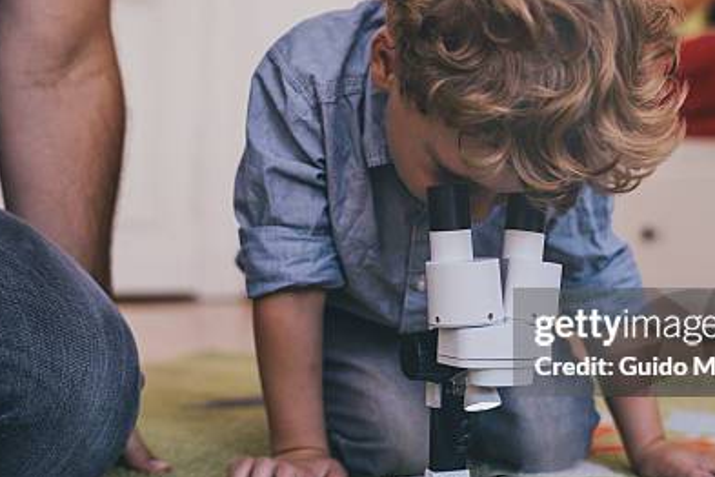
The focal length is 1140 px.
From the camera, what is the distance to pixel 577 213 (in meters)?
0.94

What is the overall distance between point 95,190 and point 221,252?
1782 millimetres

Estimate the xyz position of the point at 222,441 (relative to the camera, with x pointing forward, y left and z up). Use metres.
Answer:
(1.07, 0.12, -0.19)

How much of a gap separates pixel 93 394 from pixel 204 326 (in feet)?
4.73

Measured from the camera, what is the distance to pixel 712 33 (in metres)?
2.20

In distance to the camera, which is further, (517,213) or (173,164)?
(173,164)

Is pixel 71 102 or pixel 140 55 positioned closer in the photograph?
pixel 71 102

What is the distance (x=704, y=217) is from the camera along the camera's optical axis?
6.84 feet

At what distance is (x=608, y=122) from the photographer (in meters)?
0.70

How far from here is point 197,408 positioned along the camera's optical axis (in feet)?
4.14

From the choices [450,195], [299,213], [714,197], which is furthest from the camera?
[714,197]

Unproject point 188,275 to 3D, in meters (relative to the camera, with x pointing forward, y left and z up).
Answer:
(2.69, 0.40, -0.09)

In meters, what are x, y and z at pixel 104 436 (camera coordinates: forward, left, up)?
(0.76, 0.17, -0.13)

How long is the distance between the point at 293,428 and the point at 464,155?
288 millimetres

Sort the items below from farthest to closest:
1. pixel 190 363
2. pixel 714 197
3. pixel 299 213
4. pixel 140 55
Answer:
pixel 140 55 → pixel 714 197 → pixel 190 363 → pixel 299 213

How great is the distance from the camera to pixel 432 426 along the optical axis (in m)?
0.76

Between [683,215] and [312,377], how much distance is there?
141 centimetres

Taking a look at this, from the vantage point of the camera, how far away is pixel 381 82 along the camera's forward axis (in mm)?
830

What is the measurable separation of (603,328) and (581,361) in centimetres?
4

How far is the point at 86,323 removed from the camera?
75 cm

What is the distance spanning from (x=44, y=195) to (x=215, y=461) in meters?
0.26

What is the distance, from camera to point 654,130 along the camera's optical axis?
73 centimetres

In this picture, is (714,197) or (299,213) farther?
(714,197)
